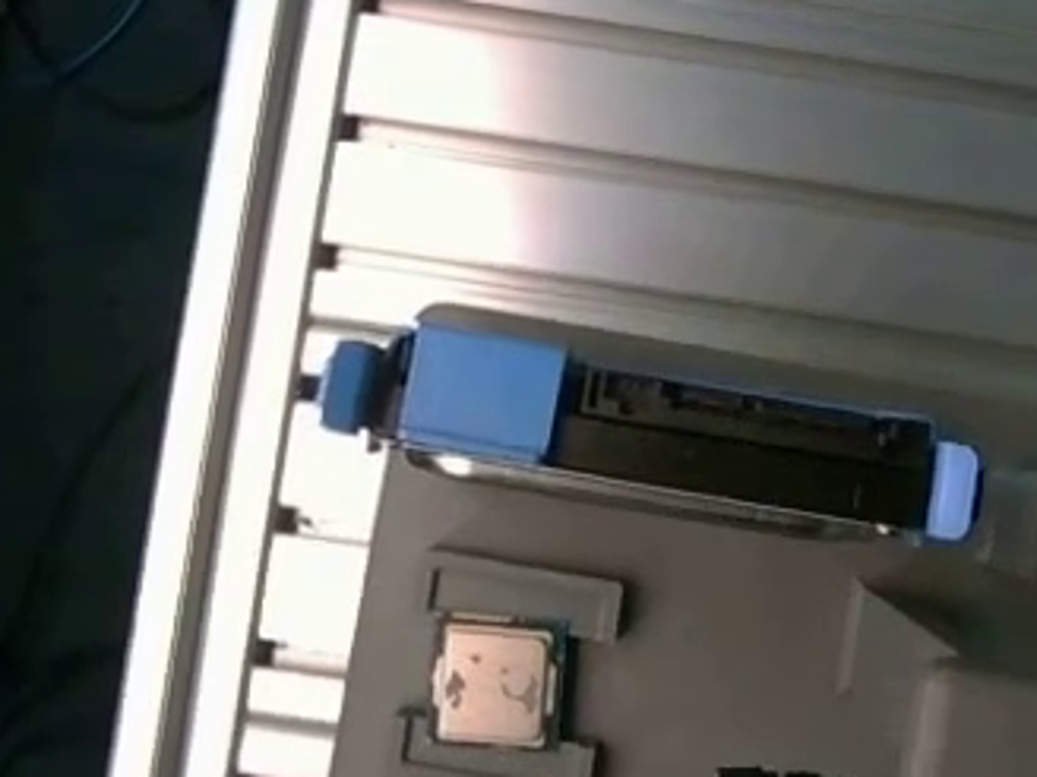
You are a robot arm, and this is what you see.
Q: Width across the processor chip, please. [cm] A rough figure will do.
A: 3 centimetres
